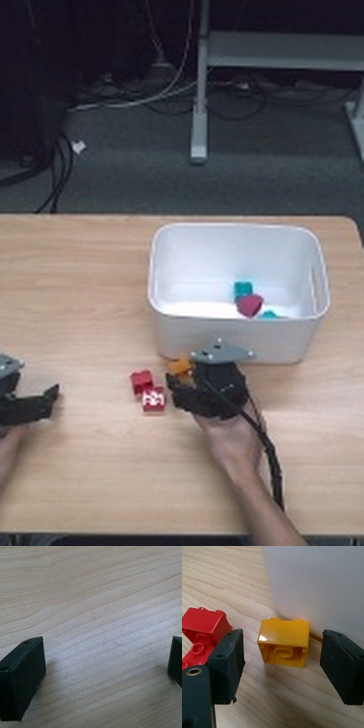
How far away does the white bin at x=355, y=594 sit from the point where this was shot? Give it in centimetres. Return JSON.

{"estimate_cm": 7.7}

I need the actual distance from the white bin at x=355, y=594 to the point at x=297, y=564, not the on-screen one. Give it in centimetres. Return JSON.

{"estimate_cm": 3.2}

Give me the depth of the point at x=253, y=618. Give it in centimetres. Return JSON.

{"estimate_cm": 15.5}

How long would a straight line from the orange-yellow brick at x=284, y=643 to the red brick at x=202, y=635 be? Give it in centimetres. Return JSON.

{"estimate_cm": 6.3}

Along the viewing direction, how far away is the red brick at x=202, y=635? Give it in centimetres. Return JSON.

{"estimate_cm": 12.2}

